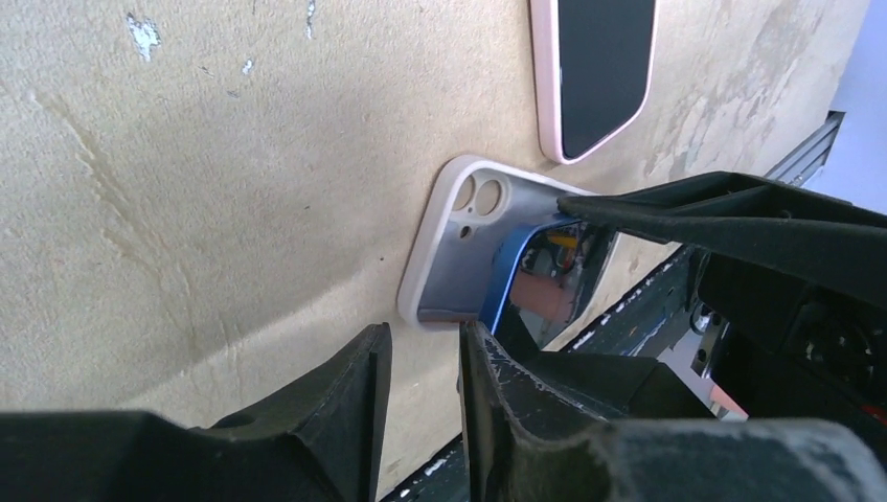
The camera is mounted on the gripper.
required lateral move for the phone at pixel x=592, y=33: right
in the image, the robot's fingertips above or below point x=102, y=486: above
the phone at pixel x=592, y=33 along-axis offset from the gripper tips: 11.1 centimeters
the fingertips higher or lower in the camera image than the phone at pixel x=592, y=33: lower
